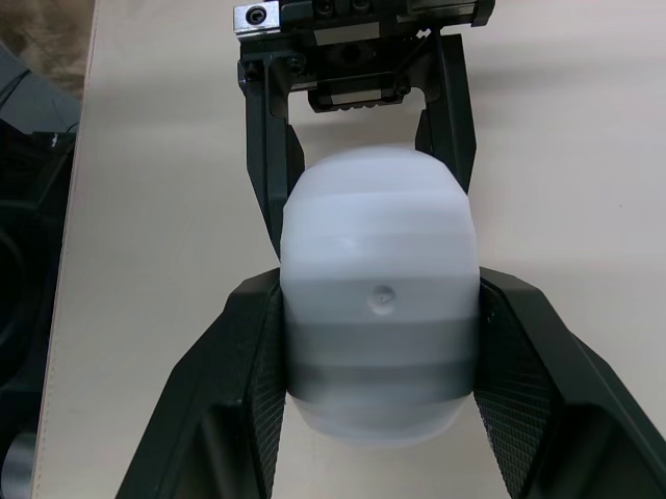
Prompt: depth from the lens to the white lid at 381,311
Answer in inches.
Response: 2.9 in

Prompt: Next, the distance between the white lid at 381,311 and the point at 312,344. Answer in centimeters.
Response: 1.5 cm

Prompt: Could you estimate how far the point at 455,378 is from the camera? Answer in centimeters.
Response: 7.9 cm

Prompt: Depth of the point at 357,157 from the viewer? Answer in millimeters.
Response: 89 mm

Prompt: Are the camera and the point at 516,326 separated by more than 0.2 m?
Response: nope

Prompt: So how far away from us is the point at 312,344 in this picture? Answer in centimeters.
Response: 7.8 cm

